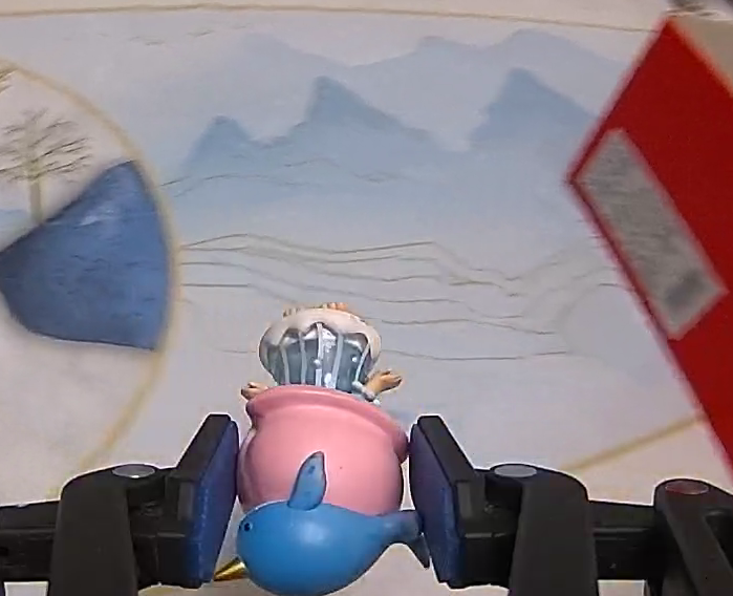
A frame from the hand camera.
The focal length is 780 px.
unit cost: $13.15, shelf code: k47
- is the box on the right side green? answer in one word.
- no
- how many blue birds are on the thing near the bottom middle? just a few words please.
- just one
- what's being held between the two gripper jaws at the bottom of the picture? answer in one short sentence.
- it's a small figurine with a pink pot shape and a blue bird on it.
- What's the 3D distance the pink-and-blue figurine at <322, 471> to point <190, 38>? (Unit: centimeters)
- ~30.5 centimetres.
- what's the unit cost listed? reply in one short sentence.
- the unit cost is $13.15.
